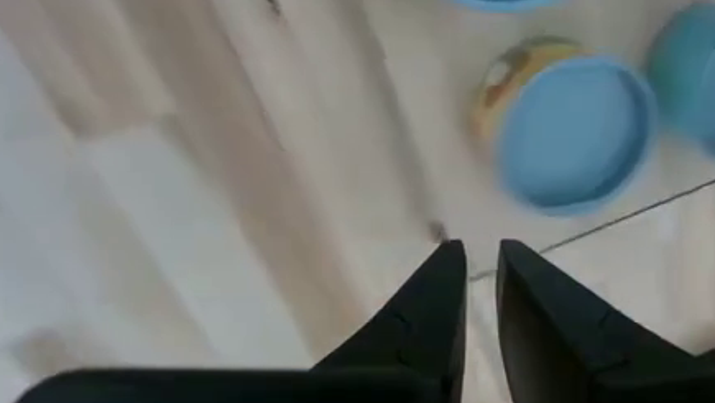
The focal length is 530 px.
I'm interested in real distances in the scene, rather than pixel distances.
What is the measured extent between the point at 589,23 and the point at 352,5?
11.7 centimetres

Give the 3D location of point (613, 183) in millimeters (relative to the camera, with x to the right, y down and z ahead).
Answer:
(105, -7, 206)

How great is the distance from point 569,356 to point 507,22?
21.4cm

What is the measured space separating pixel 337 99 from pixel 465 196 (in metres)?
0.088

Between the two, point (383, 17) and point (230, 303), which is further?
point (230, 303)

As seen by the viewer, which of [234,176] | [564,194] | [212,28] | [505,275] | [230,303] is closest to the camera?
[505,275]

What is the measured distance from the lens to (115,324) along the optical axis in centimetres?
30.0

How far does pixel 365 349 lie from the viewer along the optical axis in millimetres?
64

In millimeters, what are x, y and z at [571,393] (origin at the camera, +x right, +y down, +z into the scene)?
(26, 23, 63)

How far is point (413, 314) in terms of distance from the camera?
0.238ft

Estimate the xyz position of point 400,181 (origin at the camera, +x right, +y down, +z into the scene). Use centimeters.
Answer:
(2.3, -1.0, 27.8)

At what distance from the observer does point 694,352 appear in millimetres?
371

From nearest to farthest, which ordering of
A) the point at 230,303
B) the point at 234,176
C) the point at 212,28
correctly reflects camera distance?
the point at 212,28 → the point at 234,176 → the point at 230,303

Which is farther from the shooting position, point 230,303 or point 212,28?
point 230,303

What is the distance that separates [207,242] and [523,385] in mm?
224

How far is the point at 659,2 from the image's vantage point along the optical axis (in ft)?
0.804

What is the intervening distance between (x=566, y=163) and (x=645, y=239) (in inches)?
6.18

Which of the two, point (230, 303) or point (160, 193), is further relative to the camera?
point (230, 303)

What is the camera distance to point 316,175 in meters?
0.272

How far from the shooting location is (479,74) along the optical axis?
25.4 centimetres

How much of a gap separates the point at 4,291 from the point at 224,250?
4.08 inches

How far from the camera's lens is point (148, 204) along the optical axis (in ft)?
0.885

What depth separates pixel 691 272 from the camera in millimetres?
335
